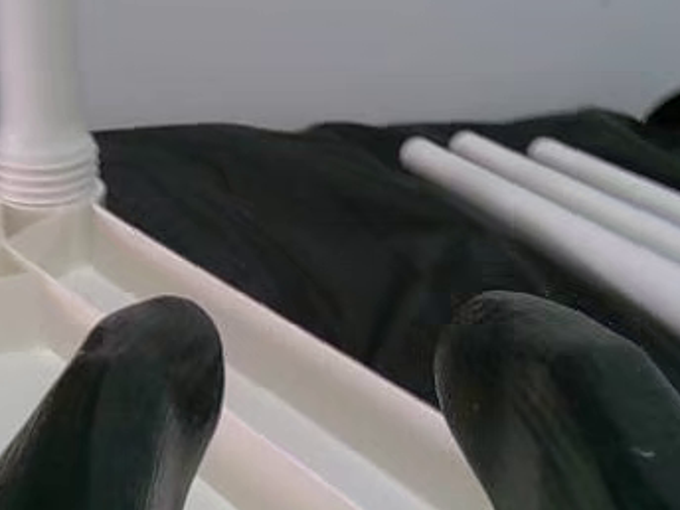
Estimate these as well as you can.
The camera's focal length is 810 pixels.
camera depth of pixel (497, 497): 84 mm.
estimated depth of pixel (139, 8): 548 mm.
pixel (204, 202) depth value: 498 mm.
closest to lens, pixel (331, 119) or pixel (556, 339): Pixel (556, 339).
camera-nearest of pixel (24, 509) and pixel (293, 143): Pixel (24, 509).
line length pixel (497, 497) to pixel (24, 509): 48 mm.
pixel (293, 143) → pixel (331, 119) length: 69 mm.
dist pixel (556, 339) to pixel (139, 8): 526 mm.
